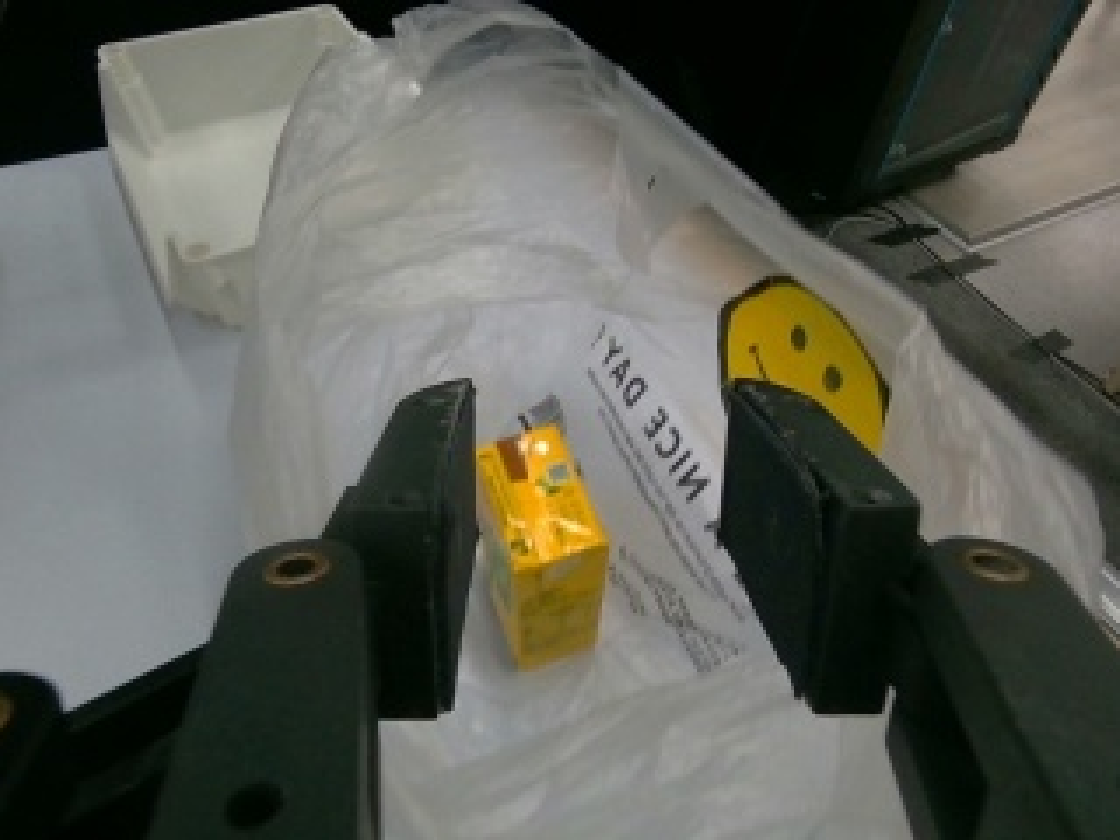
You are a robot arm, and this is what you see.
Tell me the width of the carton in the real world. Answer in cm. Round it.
About 4 centimeters.
